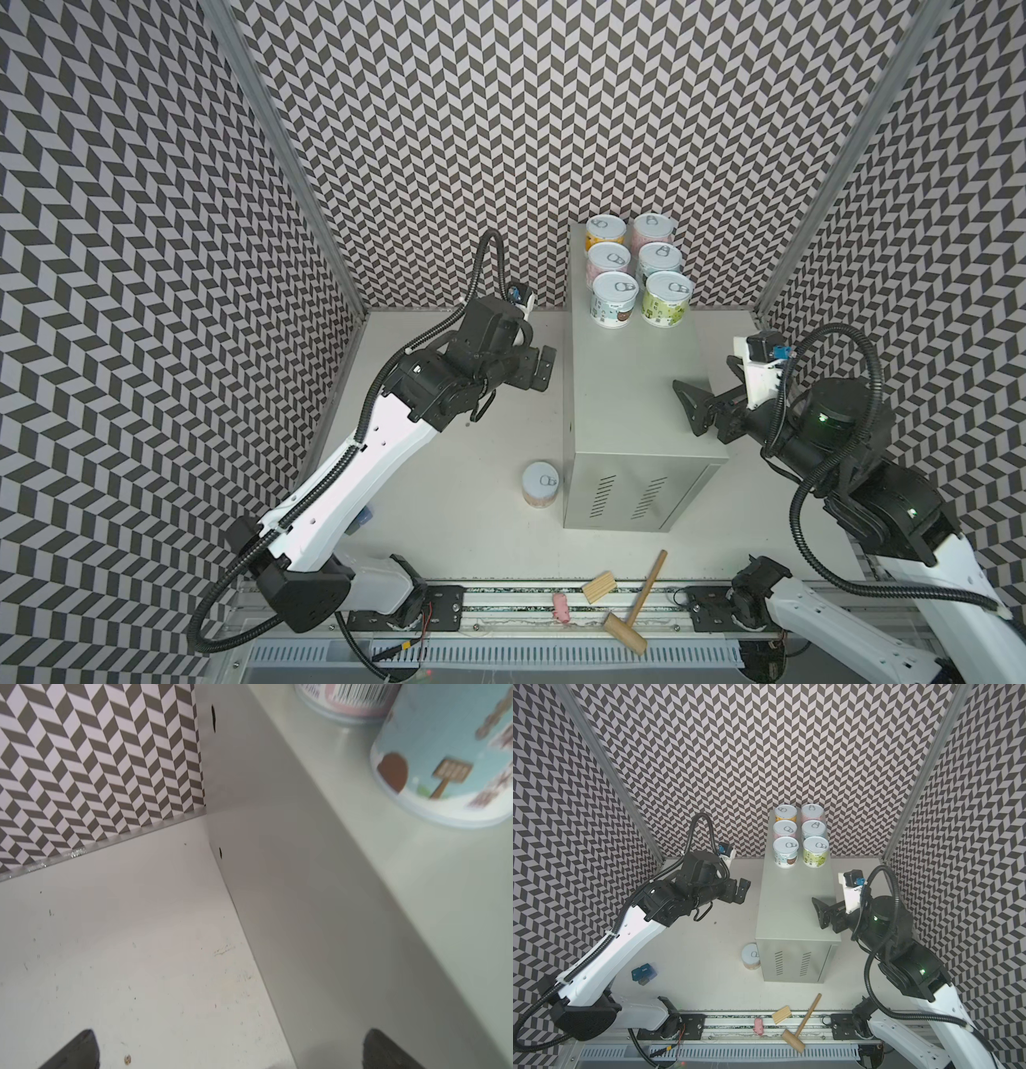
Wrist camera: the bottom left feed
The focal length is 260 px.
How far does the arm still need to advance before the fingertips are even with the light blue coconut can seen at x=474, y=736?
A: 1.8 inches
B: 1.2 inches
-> A
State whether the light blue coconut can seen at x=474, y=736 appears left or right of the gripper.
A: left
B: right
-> B
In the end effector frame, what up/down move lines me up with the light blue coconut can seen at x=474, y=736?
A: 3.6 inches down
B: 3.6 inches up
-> B
